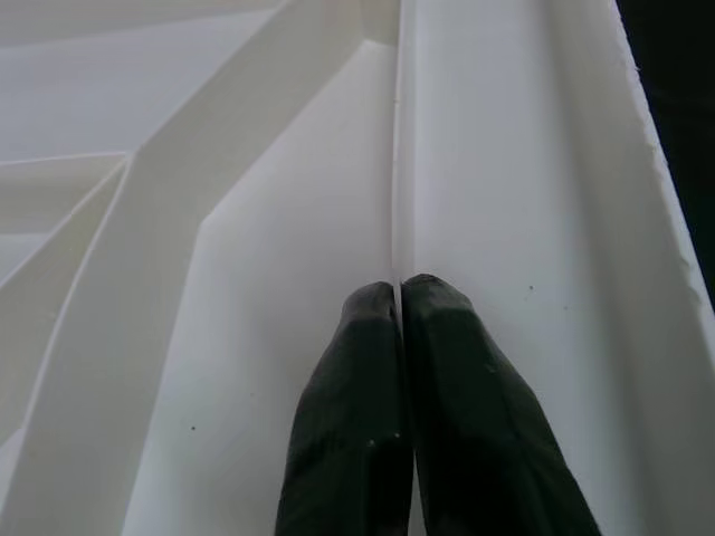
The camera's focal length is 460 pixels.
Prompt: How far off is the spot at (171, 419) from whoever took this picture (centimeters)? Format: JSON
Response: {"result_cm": 11.7}

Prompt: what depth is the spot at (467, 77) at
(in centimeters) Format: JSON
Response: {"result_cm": 15.4}

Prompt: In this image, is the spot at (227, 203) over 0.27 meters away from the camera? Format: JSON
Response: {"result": false}

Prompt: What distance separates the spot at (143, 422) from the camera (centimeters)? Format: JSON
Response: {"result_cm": 11.7}

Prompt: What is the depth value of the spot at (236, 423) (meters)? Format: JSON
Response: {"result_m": 0.112}

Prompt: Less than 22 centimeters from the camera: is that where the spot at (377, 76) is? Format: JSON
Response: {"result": true}

